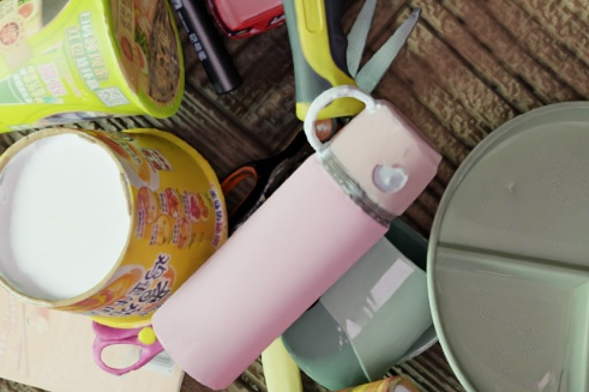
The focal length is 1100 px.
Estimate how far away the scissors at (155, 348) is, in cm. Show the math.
Edge pixels: (92, 348), (295, 366)
True span parallel to the image plane ≈ 14.1 cm
Span in pixels = sqrt((295 - 92)^2 + (366 - 348)^2) = 204 px
Depth = focal length * true span / span in pixels = 1100 * 14.1 / 204 = 76.0 cm
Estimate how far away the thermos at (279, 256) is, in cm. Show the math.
Edge pixels: (397, 112), (177, 368)
True span parallel to the image plane ≈ 20.4 cm
Span in pixels = sqrt((397 - 177)^2 + (368 - 112)^2) = 338 px
Depth = focal length * true span / span in pixels = 1100 * 20.4 / 338 = 66.4 cm
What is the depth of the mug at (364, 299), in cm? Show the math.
Edge pixels: (426, 239), (299, 367)
True span parallel to the image plane ≈ 12.3 cm
Span in pixels = sqrt((426 - 299)^2 + (367 - 239)^2) = 180 px
Depth = focal length * true span / span in pixels = 1100 * 12.3 / 180 = 75.2 cm
